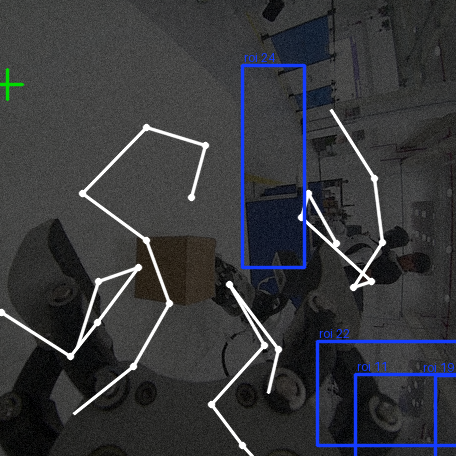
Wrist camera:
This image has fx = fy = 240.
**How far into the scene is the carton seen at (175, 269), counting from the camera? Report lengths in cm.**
28.4cm

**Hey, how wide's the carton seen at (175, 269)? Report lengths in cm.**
10.4cm

